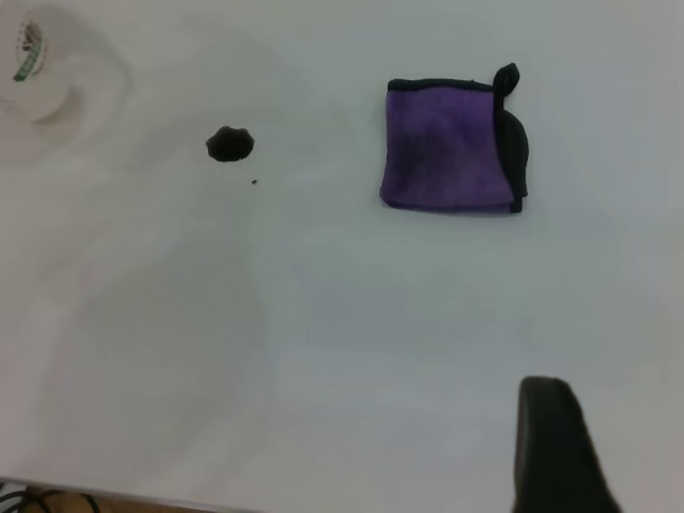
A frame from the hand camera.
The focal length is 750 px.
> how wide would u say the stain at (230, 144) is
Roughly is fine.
That'd be about 4 cm.
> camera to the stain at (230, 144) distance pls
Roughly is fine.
61 cm or so.
